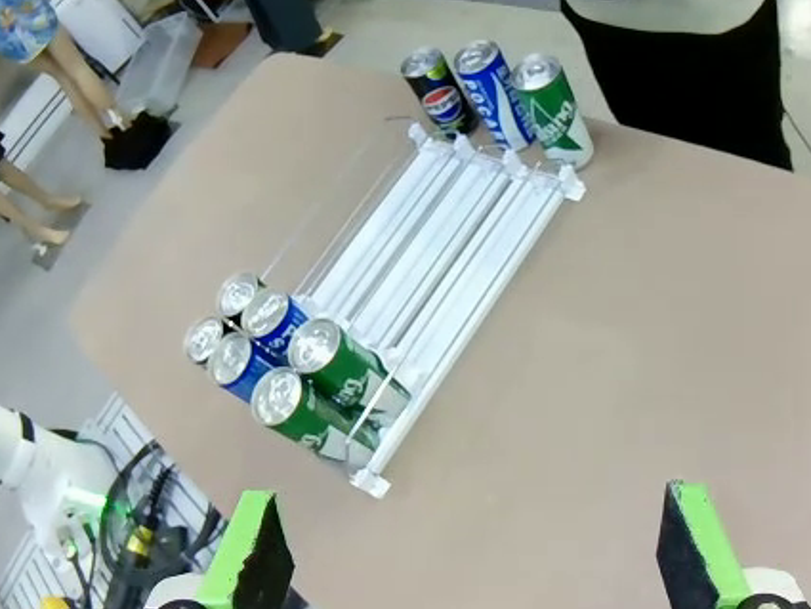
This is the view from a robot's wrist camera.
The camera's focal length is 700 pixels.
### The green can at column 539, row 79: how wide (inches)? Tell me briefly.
Approximately 2.0 in.

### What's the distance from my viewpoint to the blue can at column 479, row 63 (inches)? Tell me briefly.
Somewhere near 27.4 in.

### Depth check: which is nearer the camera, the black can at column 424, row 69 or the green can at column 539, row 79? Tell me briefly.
I'd say the green can.

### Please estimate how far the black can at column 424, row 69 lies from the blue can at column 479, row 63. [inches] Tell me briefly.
3.5 in or so.

